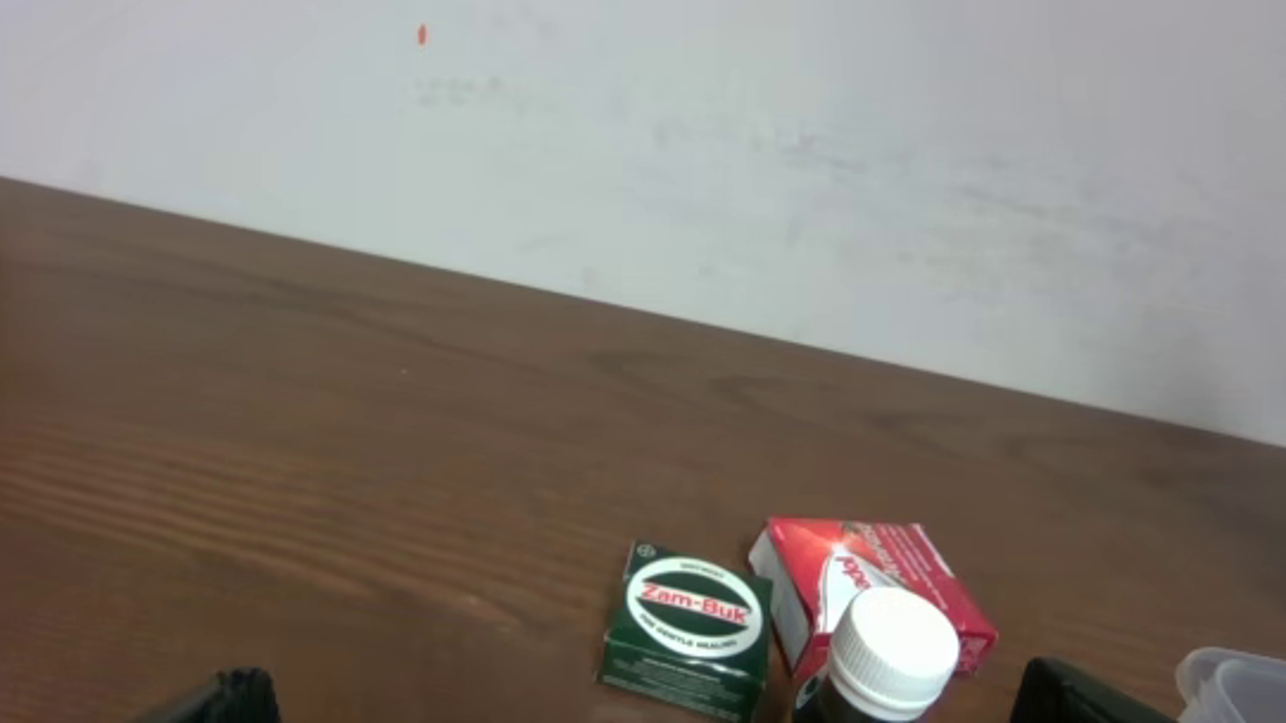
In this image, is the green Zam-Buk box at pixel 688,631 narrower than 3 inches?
Yes.
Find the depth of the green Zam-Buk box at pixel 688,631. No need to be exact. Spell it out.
Twelve inches.
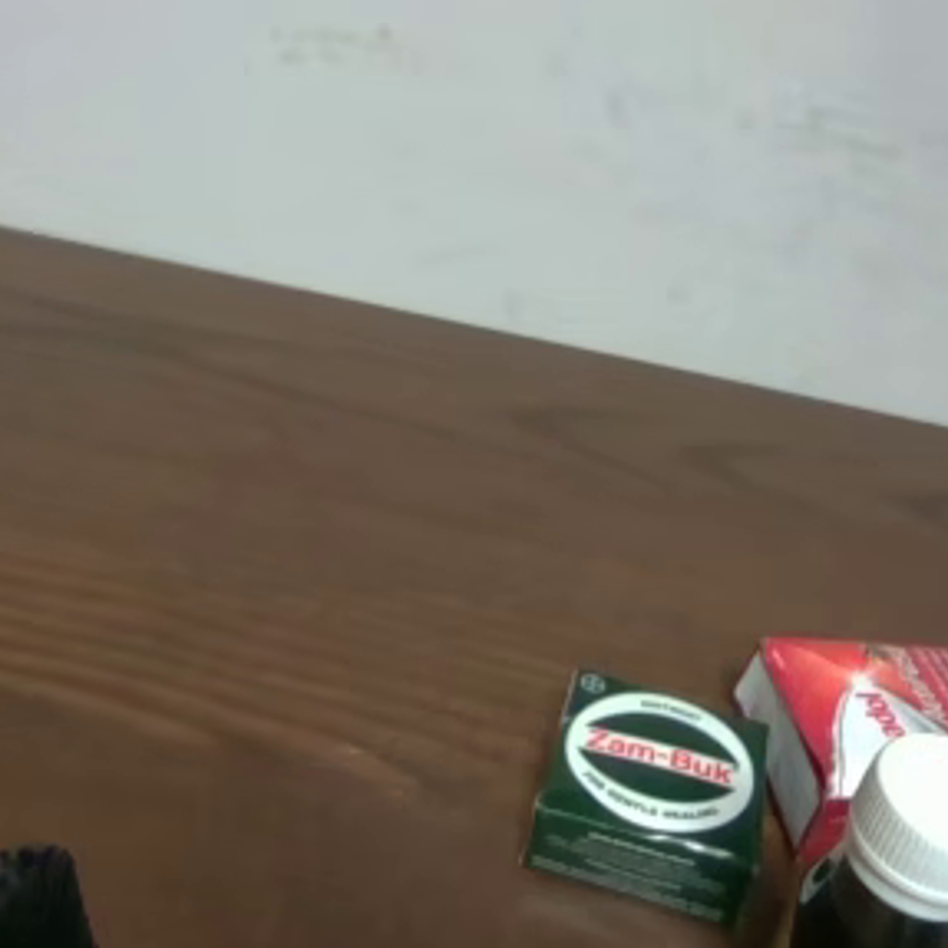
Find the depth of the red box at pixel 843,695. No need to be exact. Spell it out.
Thirteen inches.
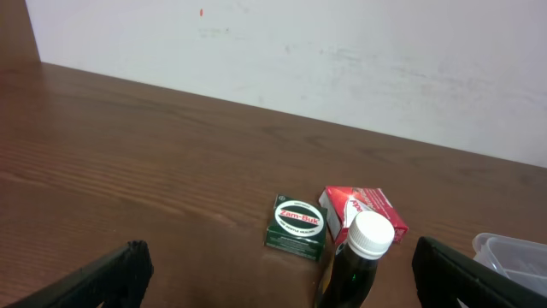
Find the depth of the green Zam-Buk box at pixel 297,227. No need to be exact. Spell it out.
Twelve inches.
